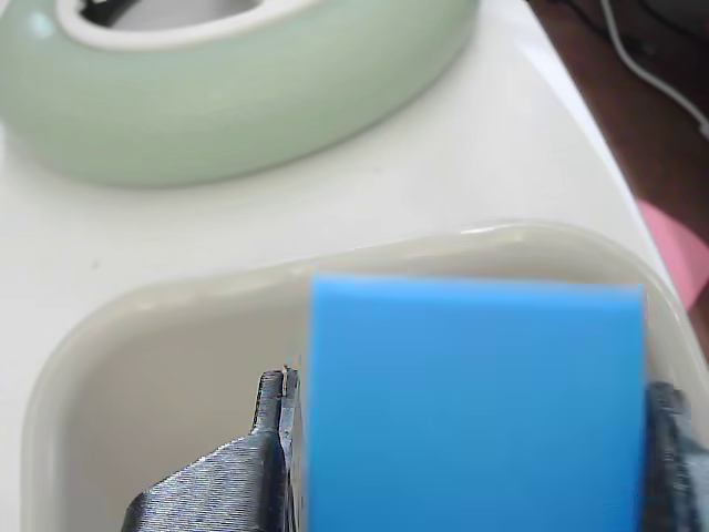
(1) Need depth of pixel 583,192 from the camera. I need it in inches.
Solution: 13 inches.
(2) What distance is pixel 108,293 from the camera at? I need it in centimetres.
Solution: 32 centimetres.
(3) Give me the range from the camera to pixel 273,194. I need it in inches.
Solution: 14 inches.
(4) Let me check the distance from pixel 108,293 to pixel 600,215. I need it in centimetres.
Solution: 22 centimetres.
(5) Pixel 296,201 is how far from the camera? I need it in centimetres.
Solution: 34 centimetres.
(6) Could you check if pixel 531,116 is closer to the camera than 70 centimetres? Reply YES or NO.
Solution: YES.
